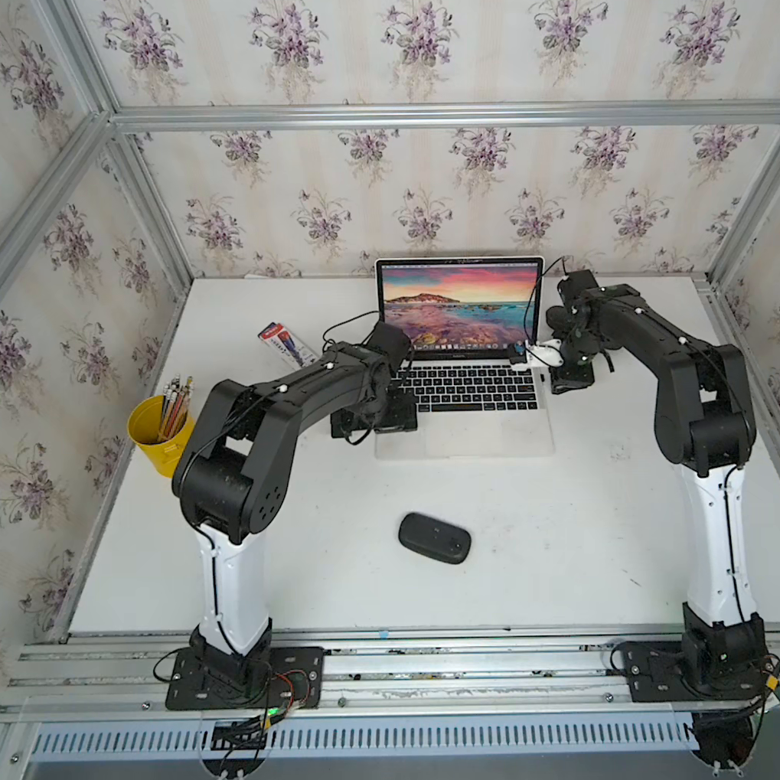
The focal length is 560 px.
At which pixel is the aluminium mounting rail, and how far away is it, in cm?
(44, 682), 75.3 cm
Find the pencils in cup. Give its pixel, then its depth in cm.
(176, 402), 84.0 cm
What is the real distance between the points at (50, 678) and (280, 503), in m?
0.516
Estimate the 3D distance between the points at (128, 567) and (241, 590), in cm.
38.4
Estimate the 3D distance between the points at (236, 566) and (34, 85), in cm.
74.2
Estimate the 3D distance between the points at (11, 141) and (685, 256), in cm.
124.2
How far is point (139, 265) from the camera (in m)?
1.098
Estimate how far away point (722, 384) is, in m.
0.630
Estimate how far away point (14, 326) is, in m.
0.772
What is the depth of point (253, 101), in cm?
97.7
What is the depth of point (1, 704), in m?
0.731
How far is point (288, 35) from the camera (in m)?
0.893
